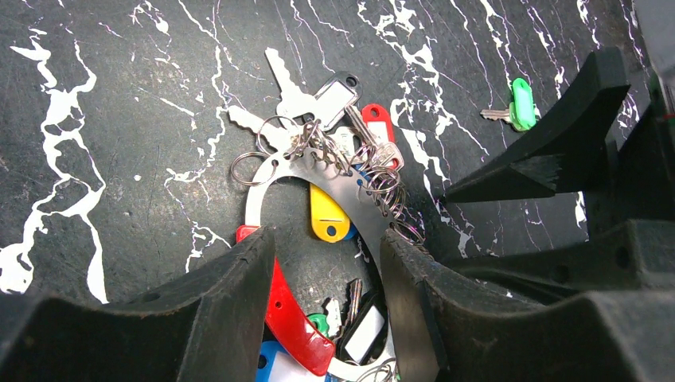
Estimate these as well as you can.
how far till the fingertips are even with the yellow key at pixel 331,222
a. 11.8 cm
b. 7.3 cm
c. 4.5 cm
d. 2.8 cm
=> d
